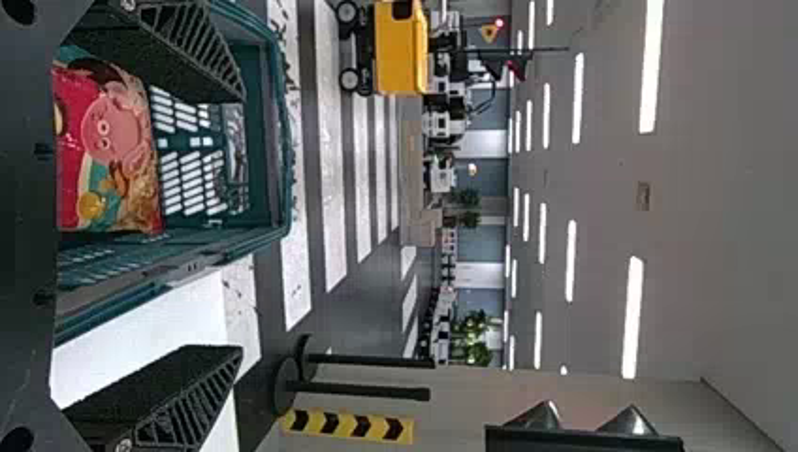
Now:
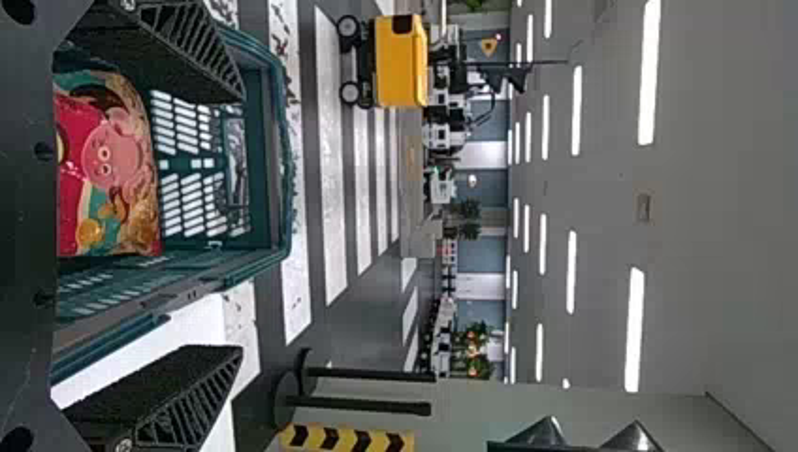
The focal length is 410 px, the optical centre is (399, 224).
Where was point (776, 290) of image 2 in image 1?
[773, 278]
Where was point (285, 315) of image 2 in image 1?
[285, 300]
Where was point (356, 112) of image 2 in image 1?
[356, 99]
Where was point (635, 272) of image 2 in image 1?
[634, 261]
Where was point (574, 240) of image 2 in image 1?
[574, 229]
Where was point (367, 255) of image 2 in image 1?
[367, 242]
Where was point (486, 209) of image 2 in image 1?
[486, 199]
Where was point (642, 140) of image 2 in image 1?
[643, 128]
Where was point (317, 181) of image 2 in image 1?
[316, 169]
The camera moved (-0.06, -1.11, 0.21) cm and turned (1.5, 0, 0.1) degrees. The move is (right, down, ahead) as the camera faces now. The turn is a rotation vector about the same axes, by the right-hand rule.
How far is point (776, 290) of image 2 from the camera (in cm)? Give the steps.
Same point in image 1: (773, 278)
Lens distortion: small
Without the rotation = (773, 278) rotated by (-1.5, 0, -0.1) degrees = (775, 288)
Shift in y = 288 − 290 = -2 px, too small to triangulate
Depth ≈ 214.8 cm
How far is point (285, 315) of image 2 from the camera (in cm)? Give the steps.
Same point in image 1: (285, 300)
Lens distortion: small
Without the rotation = (285, 300) rotated by (-1.5, 0, -0.1) degrees = (285, 311)
Shift in y = 311 − 315 = -4 px, too small to triangulate
Depth ≈ 246.7 cm
